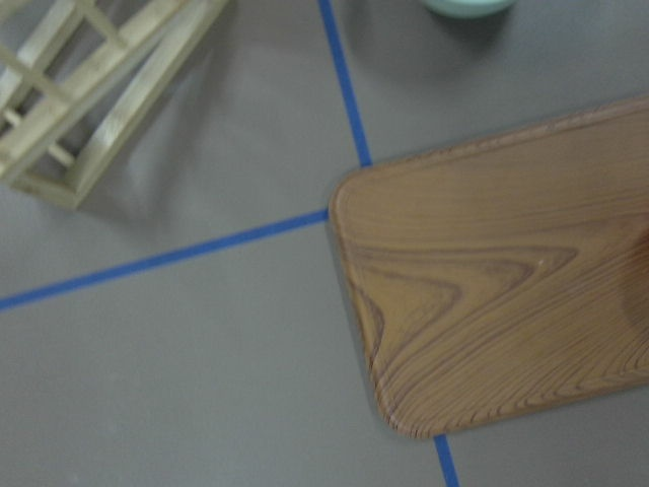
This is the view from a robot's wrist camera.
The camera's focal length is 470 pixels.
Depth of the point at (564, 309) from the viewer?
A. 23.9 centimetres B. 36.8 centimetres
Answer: B.
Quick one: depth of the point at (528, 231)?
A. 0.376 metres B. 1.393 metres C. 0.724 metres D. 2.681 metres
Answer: A.
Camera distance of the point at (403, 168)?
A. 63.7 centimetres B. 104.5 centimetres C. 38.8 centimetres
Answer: C.
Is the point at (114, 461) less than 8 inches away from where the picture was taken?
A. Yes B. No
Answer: B.
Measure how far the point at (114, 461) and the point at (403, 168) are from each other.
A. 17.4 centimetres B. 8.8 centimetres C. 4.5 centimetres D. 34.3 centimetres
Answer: D.
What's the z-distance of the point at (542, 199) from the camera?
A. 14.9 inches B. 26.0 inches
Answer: A.
